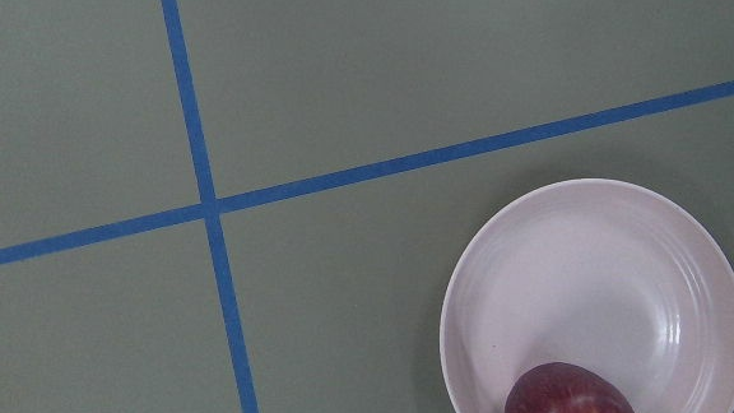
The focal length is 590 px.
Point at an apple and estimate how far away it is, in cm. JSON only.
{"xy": [562, 405], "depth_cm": 32.8}
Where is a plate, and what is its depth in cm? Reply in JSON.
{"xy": [593, 274], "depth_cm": 40.0}
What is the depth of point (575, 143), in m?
0.415
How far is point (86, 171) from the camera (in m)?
0.391
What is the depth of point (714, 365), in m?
0.390
